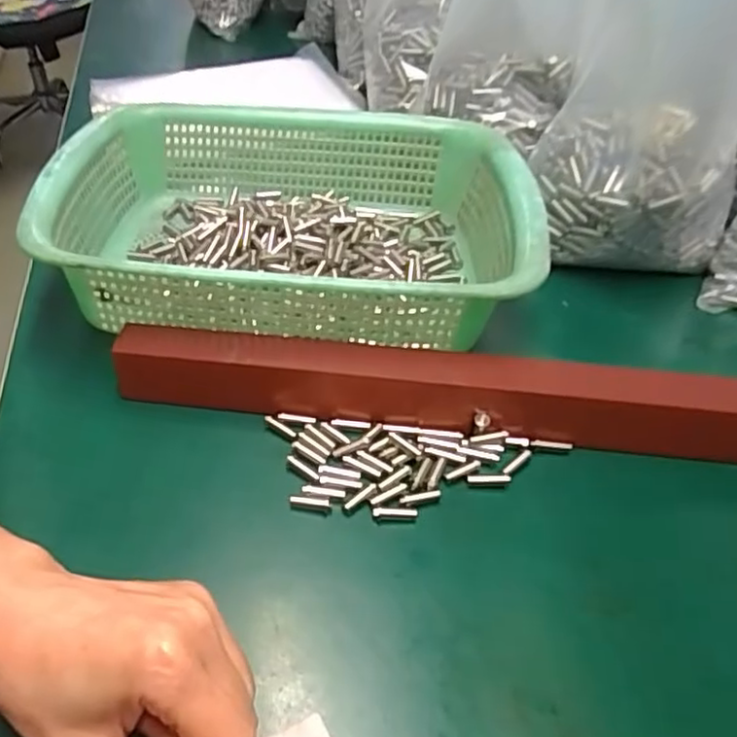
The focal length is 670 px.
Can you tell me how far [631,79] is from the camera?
477mm

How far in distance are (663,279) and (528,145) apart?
0.453 feet

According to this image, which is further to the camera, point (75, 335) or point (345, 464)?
point (75, 335)

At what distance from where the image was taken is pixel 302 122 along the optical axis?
1.606 feet

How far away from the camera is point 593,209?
0.453 m

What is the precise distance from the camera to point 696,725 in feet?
1.390

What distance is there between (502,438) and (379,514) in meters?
0.082

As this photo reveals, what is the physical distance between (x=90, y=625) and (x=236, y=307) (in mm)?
194

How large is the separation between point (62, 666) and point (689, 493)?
0.331 meters

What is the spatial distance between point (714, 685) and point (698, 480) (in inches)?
5.24

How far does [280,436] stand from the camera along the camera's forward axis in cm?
36.1

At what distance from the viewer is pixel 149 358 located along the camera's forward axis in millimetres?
347

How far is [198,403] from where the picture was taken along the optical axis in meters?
0.369

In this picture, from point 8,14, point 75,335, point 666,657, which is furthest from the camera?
point 8,14

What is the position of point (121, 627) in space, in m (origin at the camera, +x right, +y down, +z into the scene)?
(-0.082, 0.085, 0.210)

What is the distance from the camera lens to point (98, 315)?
0.374 m

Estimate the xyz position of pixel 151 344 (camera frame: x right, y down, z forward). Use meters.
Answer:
(-0.120, -0.013, 0.351)

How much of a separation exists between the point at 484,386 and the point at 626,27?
10.79 inches

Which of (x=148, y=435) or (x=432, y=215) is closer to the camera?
(x=148, y=435)

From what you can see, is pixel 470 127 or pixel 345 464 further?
pixel 470 127

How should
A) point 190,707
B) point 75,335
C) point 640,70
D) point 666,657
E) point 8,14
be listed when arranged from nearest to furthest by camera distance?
point 190,707, point 75,335, point 666,657, point 640,70, point 8,14

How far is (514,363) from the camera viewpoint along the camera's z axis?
0.365m

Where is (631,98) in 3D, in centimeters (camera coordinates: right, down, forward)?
(17.2, -18.3, 48.5)
